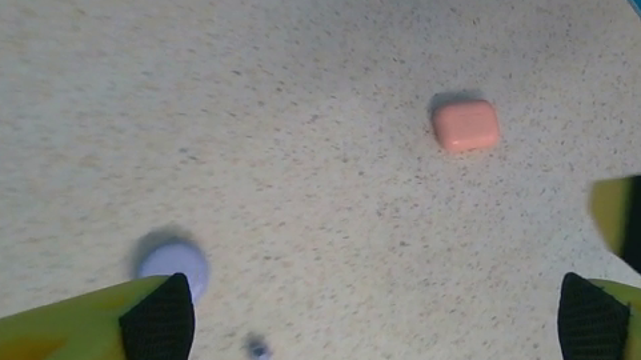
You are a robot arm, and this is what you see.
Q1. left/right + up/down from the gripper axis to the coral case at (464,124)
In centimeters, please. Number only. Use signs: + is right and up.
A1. (7.7, -14.5)

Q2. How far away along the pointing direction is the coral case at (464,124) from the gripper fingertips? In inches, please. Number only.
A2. 13.3

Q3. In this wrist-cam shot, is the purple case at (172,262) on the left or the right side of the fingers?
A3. left

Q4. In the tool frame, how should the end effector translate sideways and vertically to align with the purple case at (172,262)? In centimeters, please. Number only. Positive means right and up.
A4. (-14.2, -18.4)

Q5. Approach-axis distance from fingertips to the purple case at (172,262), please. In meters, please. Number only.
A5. 0.204

